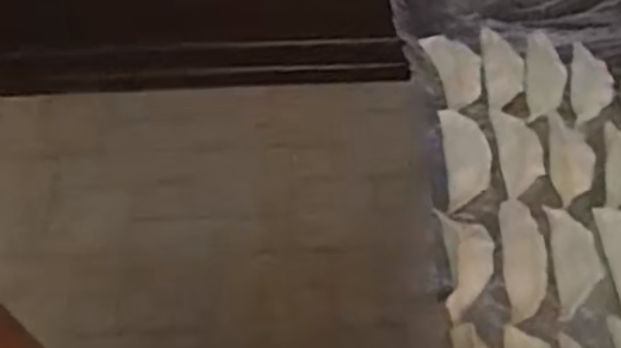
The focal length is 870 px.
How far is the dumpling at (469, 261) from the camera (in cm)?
53.0
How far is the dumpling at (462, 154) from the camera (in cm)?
56.9
